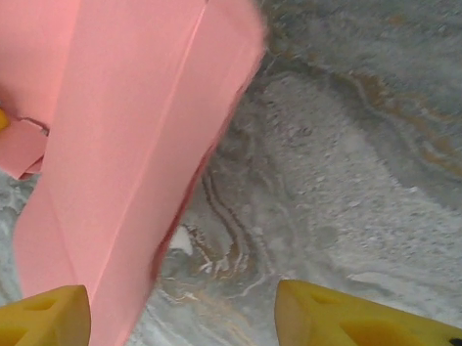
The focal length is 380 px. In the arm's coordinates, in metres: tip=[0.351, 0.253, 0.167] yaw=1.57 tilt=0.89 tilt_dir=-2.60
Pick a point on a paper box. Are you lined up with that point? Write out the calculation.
Paper box: pixel (129, 117)
Spot straight below the gripper: (324, 279)
Offset right in the image ≈ -0.032 m
Offset up in the image ≈ 0.061 m
Image right, in the arm's axes = (cos(yaw), sin(yaw)) = (cos(1.57), sin(1.57)) = (0.001, 1.000)
Image up, in the arm's axes = (-sin(yaw), cos(yaw)) = (-1.000, 0.001)
Move = offset right * image right + offset up * image up = -0.032 * (0.001, 1.000) + 0.061 * (-1.000, 0.001) = (-0.061, -0.032) m
Target = tip + move = (0.351, 0.253) + (-0.061, -0.032) = (0.290, 0.221) m
Distance to move = sqrt((-0.061)^2 + (-0.032)^2) = 0.069 m
Lined up (within 0.02 m)? 0.069 >= 0.02, so no
